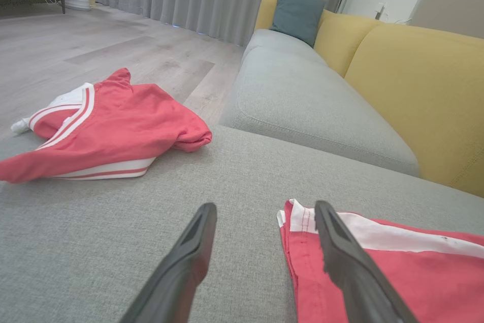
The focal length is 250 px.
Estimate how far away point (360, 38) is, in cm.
145.8
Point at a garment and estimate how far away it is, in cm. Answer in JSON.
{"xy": [127, 122], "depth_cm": 27.8}
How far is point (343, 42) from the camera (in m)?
1.66
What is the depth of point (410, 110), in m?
0.84
